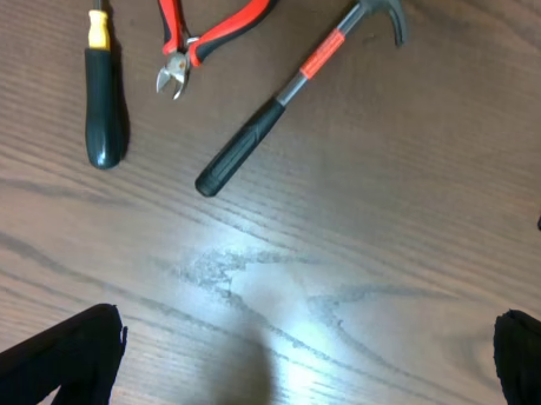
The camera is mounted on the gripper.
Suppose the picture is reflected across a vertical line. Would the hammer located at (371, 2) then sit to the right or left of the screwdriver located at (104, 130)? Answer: Left
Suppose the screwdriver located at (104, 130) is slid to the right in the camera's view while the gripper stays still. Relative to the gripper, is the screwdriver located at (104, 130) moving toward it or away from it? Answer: Toward it
